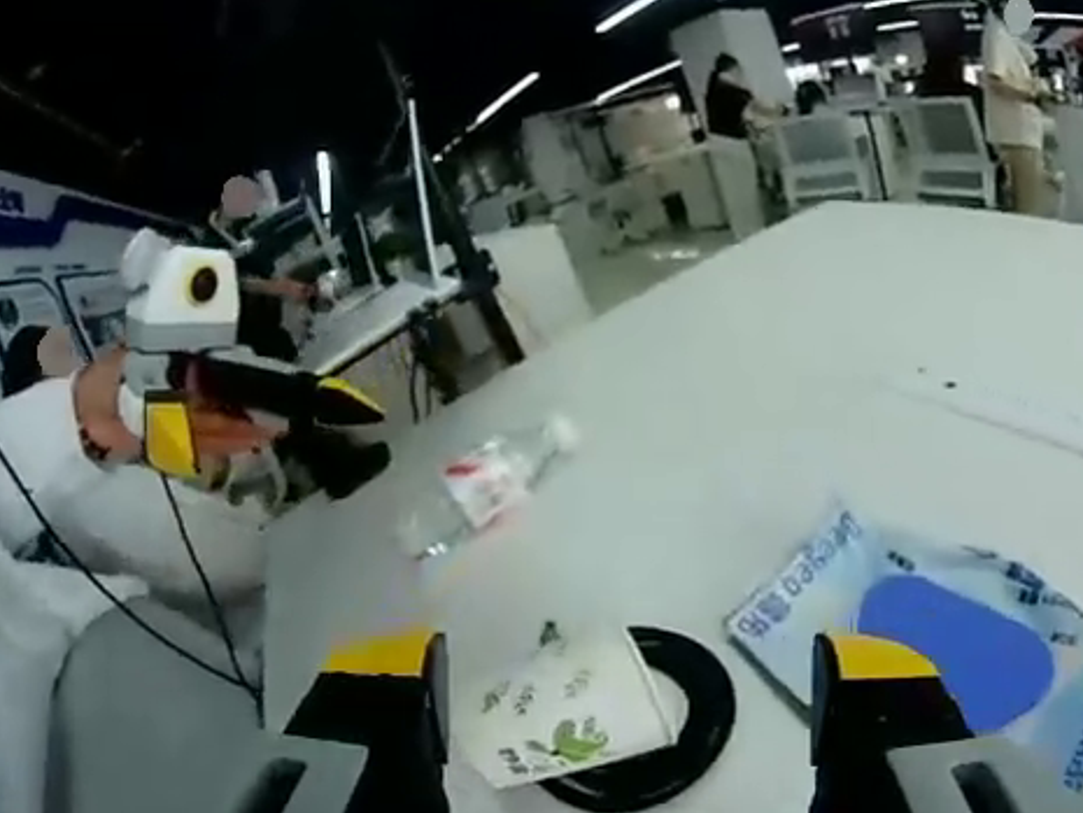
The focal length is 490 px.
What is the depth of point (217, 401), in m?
0.243
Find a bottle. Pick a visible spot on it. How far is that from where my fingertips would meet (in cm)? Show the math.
Where the fingertips would meet: at (659, 616), depth ~ 12.8 cm
Bottle: at (494, 476), depth ~ 37.1 cm
Ahead = object depth - fingertip depth = 37.1 - 12.8 = 24.3 cm
Right of the fingertips ~ -10.6 cm
Down from the fingertips ~ -0.8 cm
Distance = sqrt(ahead**2 + right**2 + down**2) = sqrt(24.3**2 + (-10.6)**2 + (-0.8)**2) = 26.5 cm
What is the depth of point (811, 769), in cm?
16.0
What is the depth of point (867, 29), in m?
2.120
